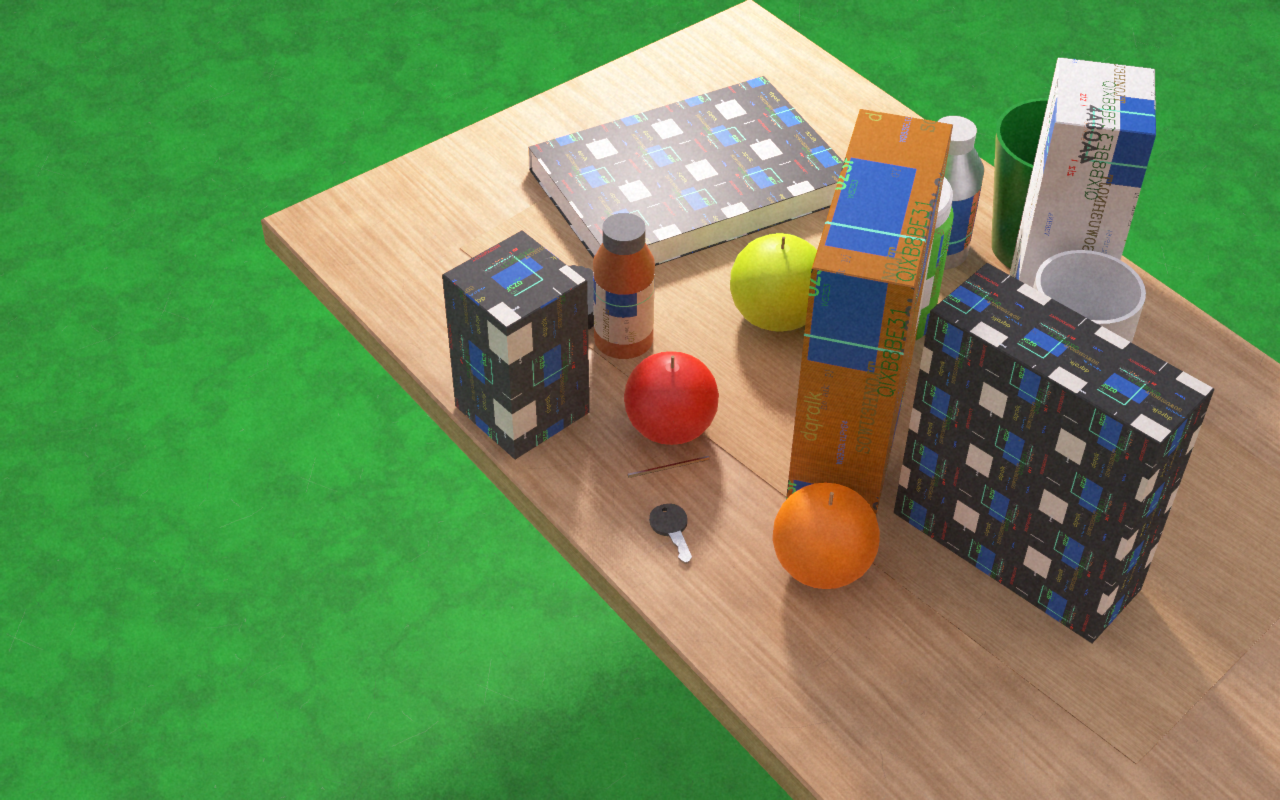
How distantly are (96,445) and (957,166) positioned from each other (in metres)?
1.20

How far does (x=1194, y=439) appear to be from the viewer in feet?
3.27

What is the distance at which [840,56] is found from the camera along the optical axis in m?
2.60

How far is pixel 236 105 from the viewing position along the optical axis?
8.204 ft

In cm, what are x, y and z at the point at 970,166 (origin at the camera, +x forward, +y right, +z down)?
(125.6, 24.3, -17.2)

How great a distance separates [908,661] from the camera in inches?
41.96

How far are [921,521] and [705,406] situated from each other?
0.16m

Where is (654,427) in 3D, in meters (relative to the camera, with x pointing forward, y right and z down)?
(1.155, 0.010, 0.019)

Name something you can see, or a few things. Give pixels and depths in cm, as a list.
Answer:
- book (691, 170): 135.7 cm

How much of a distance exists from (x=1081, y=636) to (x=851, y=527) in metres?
0.16

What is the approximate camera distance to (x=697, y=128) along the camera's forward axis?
139.4 centimetres

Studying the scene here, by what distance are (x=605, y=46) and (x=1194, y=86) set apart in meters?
0.89

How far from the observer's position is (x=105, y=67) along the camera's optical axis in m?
2.56

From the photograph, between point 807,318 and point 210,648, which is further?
point 210,648

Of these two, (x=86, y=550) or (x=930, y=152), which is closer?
(x=930, y=152)

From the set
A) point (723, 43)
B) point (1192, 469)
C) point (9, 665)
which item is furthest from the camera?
point (9, 665)

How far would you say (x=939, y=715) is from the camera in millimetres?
1039

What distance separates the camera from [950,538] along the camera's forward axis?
1.12m
